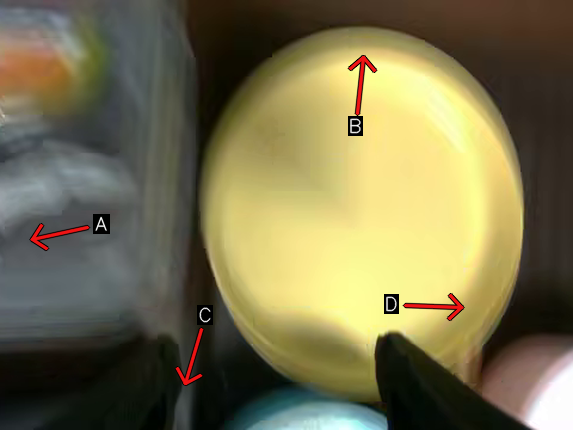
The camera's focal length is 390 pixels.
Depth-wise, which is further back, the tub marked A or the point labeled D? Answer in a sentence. That would be the point labeled D.
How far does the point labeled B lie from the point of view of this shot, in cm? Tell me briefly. Somewhere near 22.2 cm.
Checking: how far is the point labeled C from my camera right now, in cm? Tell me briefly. Somewhere near 20.1 cm.
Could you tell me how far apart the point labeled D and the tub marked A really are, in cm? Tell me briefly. ~23.1 cm
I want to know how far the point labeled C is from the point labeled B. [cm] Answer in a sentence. I get 20.4 cm.
